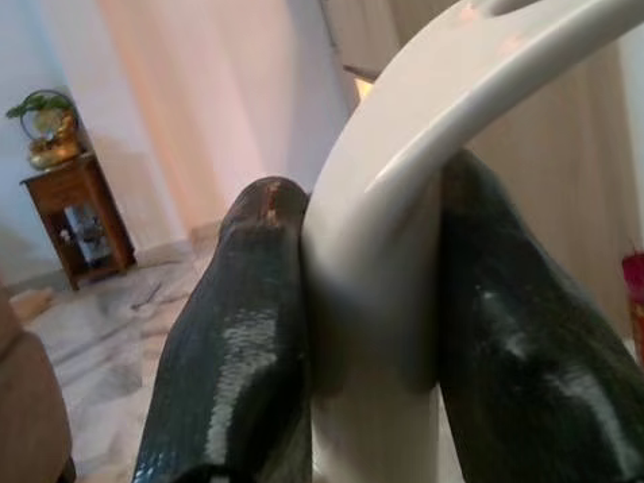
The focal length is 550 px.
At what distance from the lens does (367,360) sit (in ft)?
0.245

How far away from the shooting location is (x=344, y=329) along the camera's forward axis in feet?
0.236

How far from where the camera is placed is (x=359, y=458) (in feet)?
0.284

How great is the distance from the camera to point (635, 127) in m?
1.149

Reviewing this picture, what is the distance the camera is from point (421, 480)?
0.094m

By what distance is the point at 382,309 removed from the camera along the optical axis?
0.070 m

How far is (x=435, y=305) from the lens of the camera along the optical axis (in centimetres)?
7.3

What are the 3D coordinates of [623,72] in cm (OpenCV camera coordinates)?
(61.5, -34.7, 111.8)

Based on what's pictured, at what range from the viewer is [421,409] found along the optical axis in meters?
0.083

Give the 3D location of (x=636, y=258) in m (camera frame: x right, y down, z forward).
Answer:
(0.631, 0.032, 1.123)

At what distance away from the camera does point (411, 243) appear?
0.221ft

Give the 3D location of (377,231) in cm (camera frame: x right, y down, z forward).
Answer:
(0.6, -0.1, 6.5)
